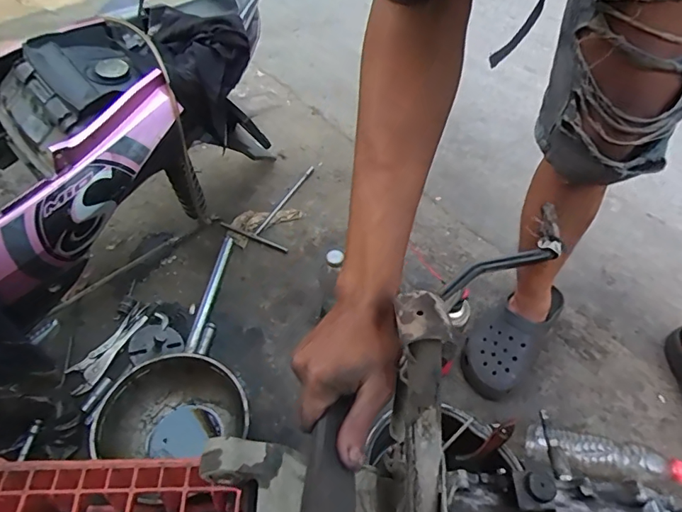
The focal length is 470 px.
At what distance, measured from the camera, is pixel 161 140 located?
2.471 feet

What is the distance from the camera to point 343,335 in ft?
1.19

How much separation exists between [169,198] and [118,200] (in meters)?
0.51

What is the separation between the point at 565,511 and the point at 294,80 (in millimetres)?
1446

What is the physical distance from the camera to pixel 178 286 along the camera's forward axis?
105.4 cm

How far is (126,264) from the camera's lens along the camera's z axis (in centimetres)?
107.6

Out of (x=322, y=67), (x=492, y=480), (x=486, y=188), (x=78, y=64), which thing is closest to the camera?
(x=492, y=480)

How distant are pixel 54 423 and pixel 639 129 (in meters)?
0.97

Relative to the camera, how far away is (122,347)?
0.93 m

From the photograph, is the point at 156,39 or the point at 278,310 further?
the point at 278,310

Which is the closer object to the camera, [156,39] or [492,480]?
[492,480]

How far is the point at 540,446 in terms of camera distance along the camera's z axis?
803 millimetres

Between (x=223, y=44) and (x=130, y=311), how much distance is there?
23.22 inches

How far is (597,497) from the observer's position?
483mm

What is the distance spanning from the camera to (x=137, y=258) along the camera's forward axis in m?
1.08

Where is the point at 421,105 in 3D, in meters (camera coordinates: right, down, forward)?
(0.060, -0.115, 0.365)

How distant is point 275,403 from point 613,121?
69.0cm

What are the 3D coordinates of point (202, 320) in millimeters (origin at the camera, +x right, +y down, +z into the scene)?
(-298, 138, 976)

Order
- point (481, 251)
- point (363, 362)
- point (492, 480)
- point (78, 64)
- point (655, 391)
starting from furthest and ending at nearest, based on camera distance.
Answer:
point (481, 251)
point (655, 391)
point (78, 64)
point (492, 480)
point (363, 362)

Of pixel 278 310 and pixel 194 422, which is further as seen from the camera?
pixel 278 310

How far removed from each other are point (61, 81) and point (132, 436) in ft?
2.05

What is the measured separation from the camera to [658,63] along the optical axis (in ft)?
1.64

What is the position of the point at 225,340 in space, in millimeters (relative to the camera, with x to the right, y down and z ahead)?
(-241, 176, 954)
